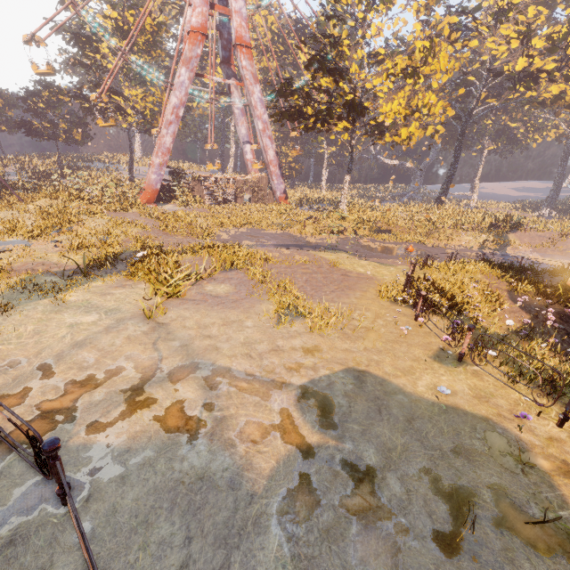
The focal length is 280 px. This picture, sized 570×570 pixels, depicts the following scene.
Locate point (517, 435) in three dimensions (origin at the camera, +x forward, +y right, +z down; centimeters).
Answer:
(490, 399, 258)

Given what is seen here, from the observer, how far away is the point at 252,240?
19.7m

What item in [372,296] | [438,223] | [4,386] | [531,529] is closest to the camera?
[531,529]

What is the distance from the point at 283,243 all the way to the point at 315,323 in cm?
1217

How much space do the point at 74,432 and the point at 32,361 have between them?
238 centimetres

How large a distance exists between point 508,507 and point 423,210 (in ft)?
115

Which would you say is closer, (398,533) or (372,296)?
(398,533)

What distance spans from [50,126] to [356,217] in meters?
41.3

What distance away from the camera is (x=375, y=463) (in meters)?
4.21

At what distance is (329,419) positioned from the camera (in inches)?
193

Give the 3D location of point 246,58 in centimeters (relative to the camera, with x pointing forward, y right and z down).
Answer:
(2800, -381, -2227)

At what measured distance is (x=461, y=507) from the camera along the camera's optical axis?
3729 millimetres

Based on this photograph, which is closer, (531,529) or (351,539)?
(351,539)

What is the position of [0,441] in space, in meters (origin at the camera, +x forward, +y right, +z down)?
(4.08, -4.08, 2.24)

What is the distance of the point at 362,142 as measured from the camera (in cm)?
5559

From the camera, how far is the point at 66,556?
2969 millimetres

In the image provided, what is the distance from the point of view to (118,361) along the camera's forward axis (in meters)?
5.95

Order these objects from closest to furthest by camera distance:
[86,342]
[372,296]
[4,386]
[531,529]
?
[531,529]
[4,386]
[86,342]
[372,296]

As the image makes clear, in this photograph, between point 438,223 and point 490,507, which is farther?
point 438,223

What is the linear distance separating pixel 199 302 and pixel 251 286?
84.7 inches

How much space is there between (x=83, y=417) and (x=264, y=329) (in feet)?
13.5

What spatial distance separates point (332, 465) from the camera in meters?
4.12

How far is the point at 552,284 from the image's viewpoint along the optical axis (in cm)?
1254
